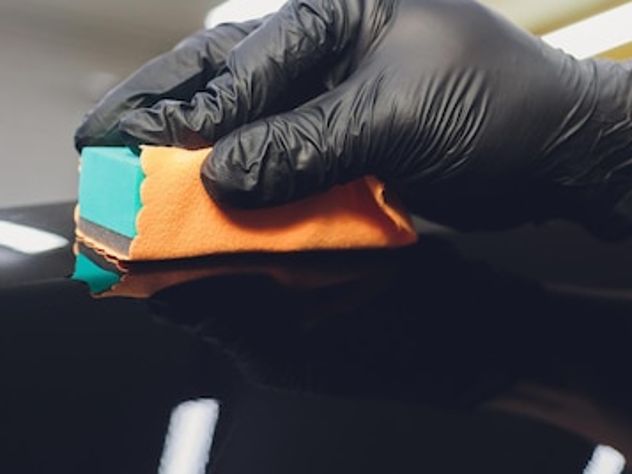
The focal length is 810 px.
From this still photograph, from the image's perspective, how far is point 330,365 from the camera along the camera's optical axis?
0.39 meters

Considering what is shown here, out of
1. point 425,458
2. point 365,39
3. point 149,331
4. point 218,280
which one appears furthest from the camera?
point 365,39

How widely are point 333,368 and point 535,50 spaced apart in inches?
14.3

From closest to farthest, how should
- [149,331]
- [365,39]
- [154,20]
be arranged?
[149,331], [365,39], [154,20]

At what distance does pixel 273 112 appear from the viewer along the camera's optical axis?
0.61 metres

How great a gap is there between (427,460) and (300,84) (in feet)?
1.24

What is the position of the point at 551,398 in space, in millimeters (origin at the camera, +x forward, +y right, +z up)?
(376, 109, -75)

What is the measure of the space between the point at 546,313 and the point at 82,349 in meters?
0.27

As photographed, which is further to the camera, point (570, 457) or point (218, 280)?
point (218, 280)

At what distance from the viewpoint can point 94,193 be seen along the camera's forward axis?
0.57m

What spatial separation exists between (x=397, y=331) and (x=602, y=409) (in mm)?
114

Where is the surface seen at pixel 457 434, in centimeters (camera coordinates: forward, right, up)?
(34, 6, -8)

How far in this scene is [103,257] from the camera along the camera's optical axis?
56 centimetres

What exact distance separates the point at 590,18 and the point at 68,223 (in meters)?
3.68

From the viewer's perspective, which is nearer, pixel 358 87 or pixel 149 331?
pixel 149 331

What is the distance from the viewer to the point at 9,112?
3.69 meters

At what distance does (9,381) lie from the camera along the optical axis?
1.11 ft

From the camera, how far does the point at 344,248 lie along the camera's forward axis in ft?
2.02

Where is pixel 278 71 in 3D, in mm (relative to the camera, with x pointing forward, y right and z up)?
(583, -27, 120)

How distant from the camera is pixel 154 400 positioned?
332mm

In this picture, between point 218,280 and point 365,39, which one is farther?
point 365,39

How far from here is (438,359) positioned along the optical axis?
407mm

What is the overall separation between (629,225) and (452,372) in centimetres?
35
